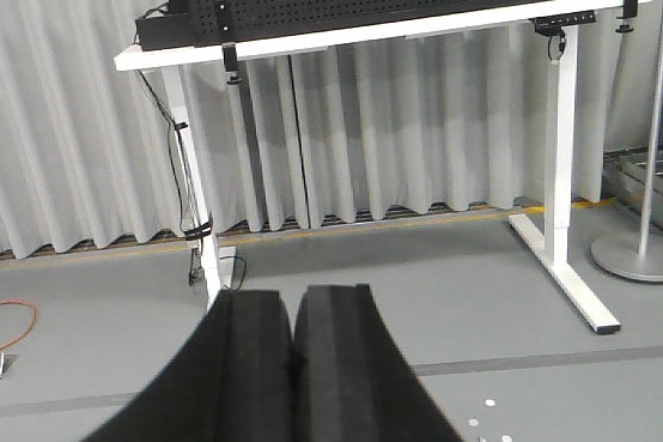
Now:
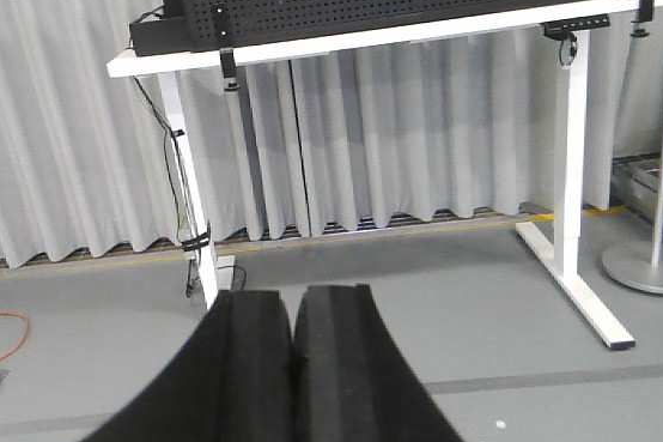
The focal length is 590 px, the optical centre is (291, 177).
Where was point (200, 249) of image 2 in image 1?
[202, 238]
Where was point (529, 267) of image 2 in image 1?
[521, 257]
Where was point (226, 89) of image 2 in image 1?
[228, 82]
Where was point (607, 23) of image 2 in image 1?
[593, 19]
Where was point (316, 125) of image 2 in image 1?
[315, 119]
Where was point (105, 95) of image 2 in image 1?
[111, 91]
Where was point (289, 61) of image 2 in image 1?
[288, 57]
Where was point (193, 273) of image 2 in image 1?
[195, 263]
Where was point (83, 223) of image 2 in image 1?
[88, 215]
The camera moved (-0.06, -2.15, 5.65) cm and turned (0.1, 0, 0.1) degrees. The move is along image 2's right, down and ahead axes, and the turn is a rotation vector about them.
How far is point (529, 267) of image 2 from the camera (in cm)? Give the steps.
In image 1: (521, 257)
Lens distortion: small
With the camera's turn undone = (521, 257) rotated by (-0.1, 0, -0.1) degrees = (521, 258)
Disparity in y = 258 - 267 = -9 px, too small to triangulate
Depth by eye: about 184.0 cm
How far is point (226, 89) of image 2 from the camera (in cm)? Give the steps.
In image 1: (228, 82)
Lens distortion: small
With the camera's turn undone = (228, 82) rotated by (-0.1, 0, -0.1) degrees = (228, 83)
Disparity in y = 83 - 89 = -6 px, too small to triangulate
Depth by eye: about 125.6 cm
